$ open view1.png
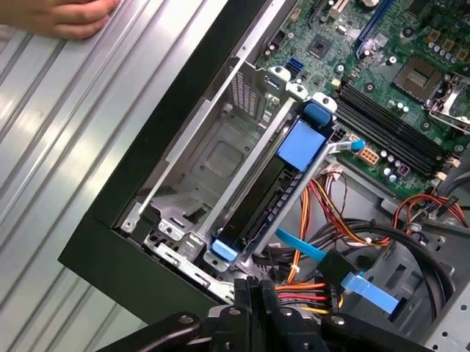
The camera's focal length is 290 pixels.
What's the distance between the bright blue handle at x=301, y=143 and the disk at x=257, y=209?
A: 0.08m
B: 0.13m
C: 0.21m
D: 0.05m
D

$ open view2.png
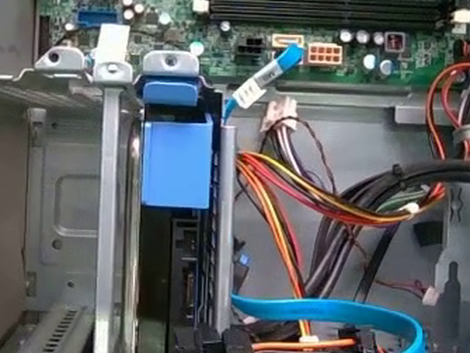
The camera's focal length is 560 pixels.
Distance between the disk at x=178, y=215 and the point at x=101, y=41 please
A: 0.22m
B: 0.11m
B

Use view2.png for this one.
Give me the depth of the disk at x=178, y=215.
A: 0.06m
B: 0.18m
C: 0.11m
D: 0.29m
B

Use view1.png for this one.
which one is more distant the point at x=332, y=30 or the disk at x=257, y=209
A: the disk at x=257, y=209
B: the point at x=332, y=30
B

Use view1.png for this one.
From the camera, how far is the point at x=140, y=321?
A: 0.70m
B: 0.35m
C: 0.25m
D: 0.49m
B

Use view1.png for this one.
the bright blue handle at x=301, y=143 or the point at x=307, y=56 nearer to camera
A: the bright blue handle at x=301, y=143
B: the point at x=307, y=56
A

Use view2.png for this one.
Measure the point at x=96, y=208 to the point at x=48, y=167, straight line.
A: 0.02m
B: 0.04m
B

